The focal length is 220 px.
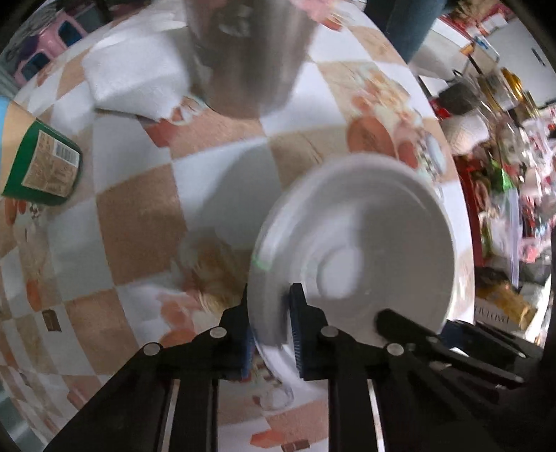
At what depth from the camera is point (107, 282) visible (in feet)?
0.356

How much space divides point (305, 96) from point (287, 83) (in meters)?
0.037

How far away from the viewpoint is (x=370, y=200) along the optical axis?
12.1cm

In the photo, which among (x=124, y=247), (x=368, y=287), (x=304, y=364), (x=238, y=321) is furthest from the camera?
(x=368, y=287)

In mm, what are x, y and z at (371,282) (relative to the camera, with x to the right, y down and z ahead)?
(63, 38, 135)

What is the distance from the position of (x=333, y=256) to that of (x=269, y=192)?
2.18 inches

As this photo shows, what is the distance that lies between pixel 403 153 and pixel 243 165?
0.407ft

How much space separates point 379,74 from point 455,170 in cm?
11.7

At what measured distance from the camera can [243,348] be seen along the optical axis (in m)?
0.071

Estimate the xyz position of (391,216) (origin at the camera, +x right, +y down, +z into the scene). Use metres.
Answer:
(0.072, -0.007, 0.127)

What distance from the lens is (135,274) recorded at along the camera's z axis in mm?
113

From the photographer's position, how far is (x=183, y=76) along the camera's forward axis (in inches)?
4.16

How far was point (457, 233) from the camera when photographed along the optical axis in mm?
153

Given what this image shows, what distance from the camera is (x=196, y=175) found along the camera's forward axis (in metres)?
0.124

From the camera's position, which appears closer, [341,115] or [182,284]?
[182,284]

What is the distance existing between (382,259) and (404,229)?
0.082ft

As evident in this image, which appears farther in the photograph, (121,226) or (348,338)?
(121,226)

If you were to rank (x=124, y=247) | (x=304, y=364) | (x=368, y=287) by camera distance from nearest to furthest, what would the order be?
(x=304, y=364), (x=124, y=247), (x=368, y=287)

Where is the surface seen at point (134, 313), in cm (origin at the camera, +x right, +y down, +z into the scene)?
(-9.2, 5.5, 11.1)

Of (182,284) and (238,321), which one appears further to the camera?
(182,284)

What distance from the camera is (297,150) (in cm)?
13.6

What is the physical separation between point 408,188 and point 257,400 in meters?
0.171

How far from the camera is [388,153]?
0.483 feet
